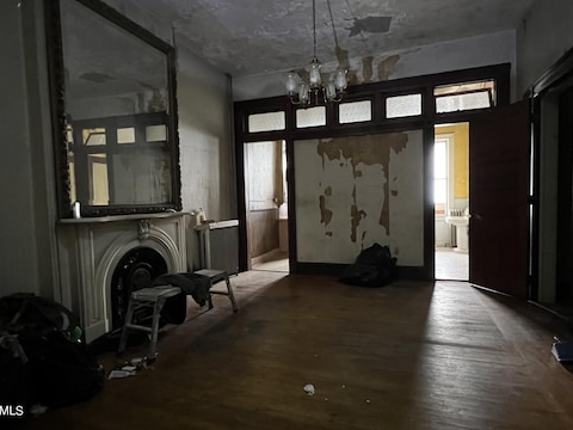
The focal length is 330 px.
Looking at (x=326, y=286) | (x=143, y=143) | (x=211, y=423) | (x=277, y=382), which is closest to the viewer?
(x=211, y=423)

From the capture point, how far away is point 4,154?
228 cm

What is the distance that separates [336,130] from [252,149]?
161 cm

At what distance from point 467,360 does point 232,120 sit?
4.39 metres

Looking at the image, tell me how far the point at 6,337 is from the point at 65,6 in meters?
2.26

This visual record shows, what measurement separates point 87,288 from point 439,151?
719cm

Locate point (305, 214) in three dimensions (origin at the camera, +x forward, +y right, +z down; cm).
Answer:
(500, 29, -1)

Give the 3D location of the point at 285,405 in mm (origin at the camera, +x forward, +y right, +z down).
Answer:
(1813, 1, 1033)

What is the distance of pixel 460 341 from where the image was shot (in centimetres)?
250

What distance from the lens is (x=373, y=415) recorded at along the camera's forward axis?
5.53 ft

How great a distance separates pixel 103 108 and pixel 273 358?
2386 mm

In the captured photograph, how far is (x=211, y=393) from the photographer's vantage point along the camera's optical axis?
196cm

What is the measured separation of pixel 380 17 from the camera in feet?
11.5

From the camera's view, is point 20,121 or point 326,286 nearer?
point 20,121

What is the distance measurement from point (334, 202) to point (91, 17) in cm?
337

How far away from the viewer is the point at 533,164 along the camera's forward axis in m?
3.23

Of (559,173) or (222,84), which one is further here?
(222,84)

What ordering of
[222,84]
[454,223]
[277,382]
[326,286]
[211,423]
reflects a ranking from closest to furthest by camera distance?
[211,423] < [277,382] < [326,286] < [222,84] < [454,223]

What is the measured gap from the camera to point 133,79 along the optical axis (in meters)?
3.11

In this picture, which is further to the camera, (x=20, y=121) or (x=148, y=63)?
(x=148, y=63)

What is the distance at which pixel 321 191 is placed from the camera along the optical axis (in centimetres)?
488

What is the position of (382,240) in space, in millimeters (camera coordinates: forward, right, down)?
(4581, 1346, 356)

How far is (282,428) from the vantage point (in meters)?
1.63
